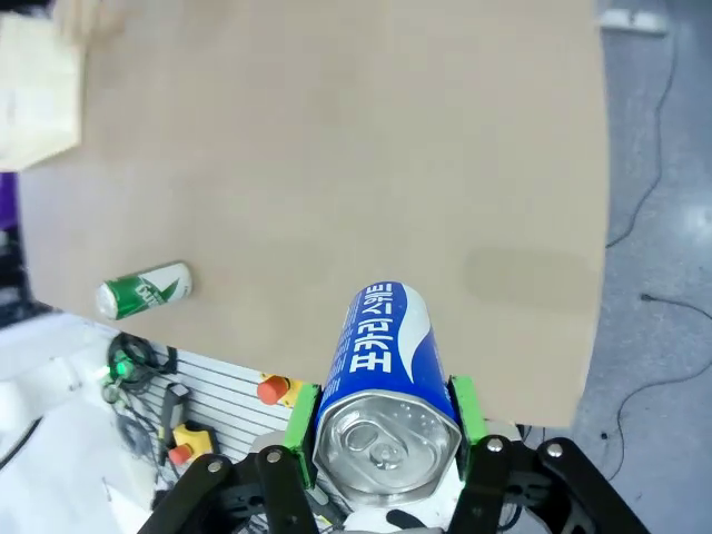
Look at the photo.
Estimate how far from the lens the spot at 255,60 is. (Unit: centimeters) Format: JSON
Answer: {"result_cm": 42.8}
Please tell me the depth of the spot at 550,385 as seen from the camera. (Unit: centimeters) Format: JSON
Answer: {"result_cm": 37.7}
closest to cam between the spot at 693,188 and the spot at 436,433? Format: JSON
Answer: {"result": "spot at 436,433"}
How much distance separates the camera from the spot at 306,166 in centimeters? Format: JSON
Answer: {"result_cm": 43.3}
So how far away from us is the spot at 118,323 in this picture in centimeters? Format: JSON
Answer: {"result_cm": 64.4}
